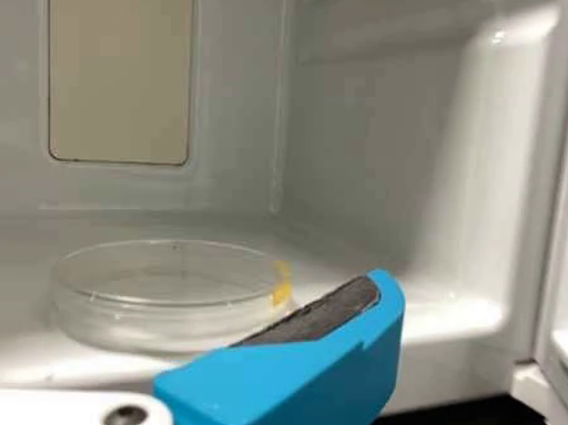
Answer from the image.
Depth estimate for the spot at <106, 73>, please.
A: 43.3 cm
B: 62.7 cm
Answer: A
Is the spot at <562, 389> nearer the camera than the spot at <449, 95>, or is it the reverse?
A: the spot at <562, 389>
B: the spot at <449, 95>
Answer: A
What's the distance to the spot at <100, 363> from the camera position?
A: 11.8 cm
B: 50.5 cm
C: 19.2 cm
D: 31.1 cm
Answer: C
